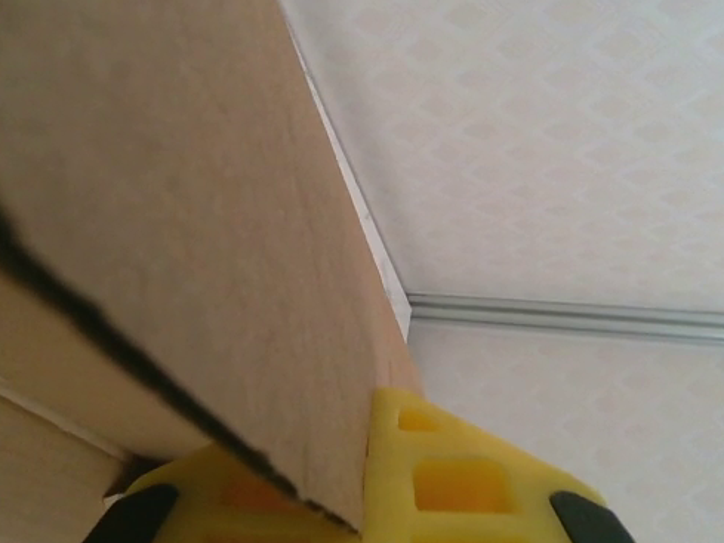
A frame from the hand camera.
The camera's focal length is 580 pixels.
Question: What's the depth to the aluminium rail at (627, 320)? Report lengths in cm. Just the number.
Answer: 78.0

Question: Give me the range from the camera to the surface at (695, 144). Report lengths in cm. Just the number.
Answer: 47.6

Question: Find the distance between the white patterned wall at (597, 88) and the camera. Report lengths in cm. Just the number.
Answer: 44.4

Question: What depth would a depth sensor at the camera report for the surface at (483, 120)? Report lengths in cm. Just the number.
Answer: 50.4

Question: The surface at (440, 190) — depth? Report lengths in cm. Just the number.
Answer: 61.8

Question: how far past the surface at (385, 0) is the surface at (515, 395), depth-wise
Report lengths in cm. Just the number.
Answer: 38.1

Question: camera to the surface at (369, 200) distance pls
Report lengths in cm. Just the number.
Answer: 66.6

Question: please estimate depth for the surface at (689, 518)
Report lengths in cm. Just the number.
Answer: 67.6

